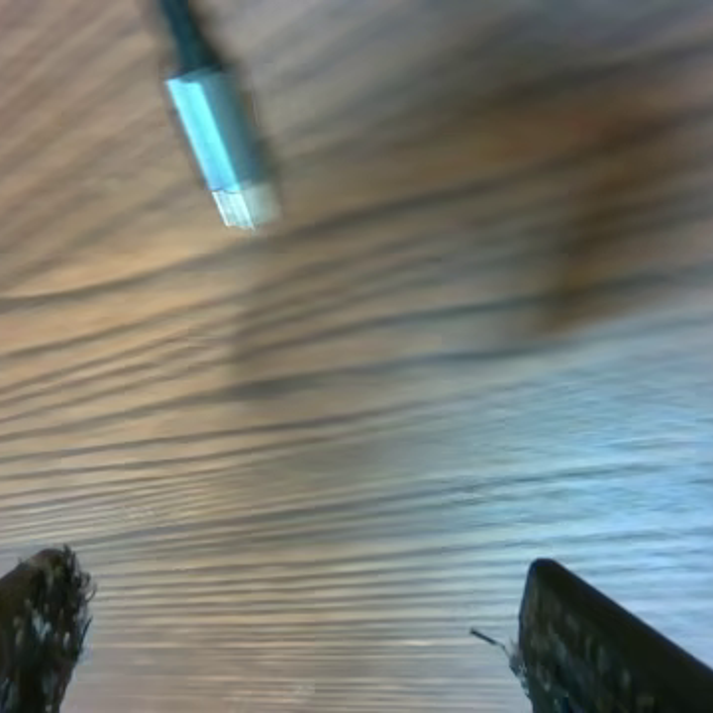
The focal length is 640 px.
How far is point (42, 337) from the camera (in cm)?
16.0
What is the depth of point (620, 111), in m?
0.101
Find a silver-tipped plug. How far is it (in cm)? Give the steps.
Location: (210, 107)
Endpoints: (196, 70), (258, 227)
Apparent span = sqrt((258 - 196)^2 + (227 - 70)^2) = 169 px
True span: about 3.1 cm
Depth = focal length * true span / apparent span = 640 * 3.1 / 169 = 11.7 cm
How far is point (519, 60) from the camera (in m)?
0.102
